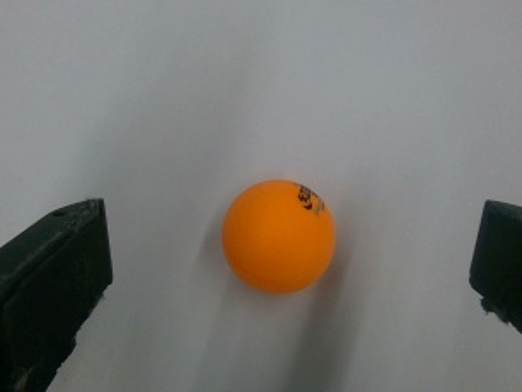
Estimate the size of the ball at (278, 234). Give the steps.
Actual span ≈ 3.9 cm
Endpoints: (278, 179), (278, 294)
Span in pixels = 294 - 179 = 115 px
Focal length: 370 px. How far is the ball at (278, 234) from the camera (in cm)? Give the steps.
Depth = focal length · actual span / span in pixels = 370 · 3.9 / 115 = 12.5 cm
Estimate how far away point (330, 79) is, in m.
0.175
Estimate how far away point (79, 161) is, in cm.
18.1
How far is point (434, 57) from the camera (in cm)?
17.2
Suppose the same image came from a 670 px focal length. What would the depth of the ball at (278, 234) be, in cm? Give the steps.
Depth = focal length · actual span / span in pixels = 670 · 3.9 / 115 = 22.7 cm
